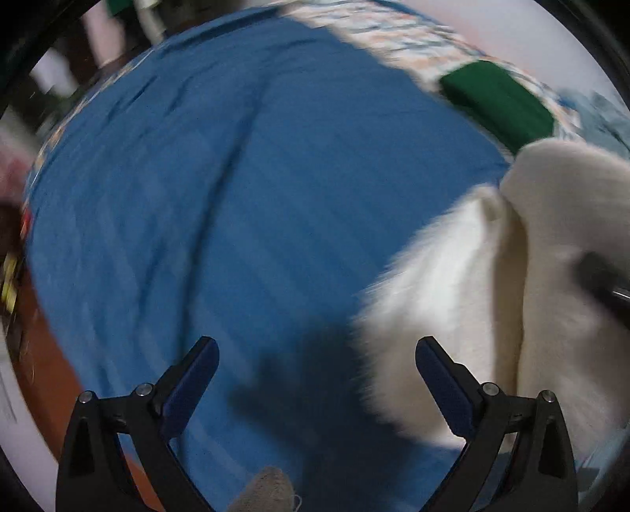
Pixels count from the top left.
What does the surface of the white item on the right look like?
It looks soft and fuzzy, with a fluffy edge.
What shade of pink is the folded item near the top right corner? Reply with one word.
Green
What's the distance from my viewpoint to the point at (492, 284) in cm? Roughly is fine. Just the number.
20
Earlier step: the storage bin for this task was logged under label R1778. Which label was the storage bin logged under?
R1778
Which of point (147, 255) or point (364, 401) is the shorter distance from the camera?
point (364, 401)
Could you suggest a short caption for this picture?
Gripper above a cloth-covered bed
